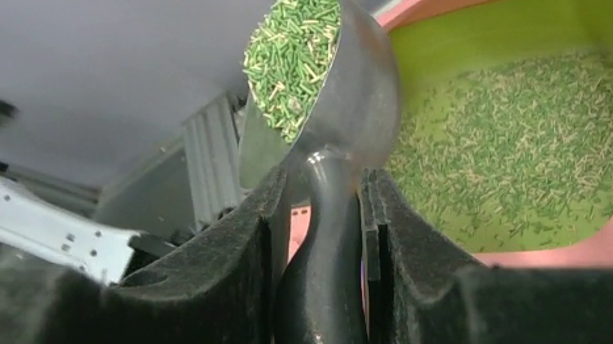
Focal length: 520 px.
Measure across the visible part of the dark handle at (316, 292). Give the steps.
Real size ~ 1.7 cm
Opposite edges: (277, 298), (360, 287)
Apparent size = sqrt((360 - 277)**2 + (298 - 287)**2) = 84 px
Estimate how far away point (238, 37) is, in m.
0.688
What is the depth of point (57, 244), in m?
0.497
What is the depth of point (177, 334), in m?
0.049
